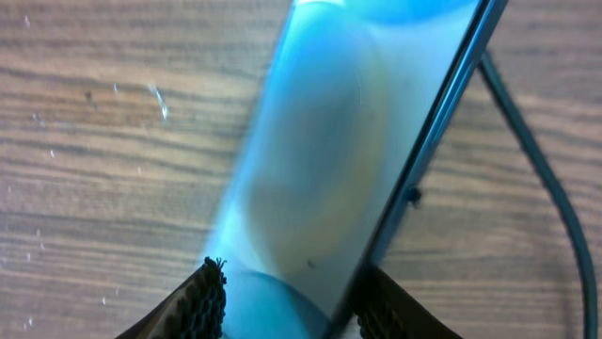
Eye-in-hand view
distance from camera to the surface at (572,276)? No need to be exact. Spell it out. Fourteen centimetres
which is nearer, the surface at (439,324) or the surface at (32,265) The surface at (439,324)
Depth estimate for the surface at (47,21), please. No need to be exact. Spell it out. Thirteen centimetres
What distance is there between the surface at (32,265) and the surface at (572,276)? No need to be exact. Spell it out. Twenty-six centimetres
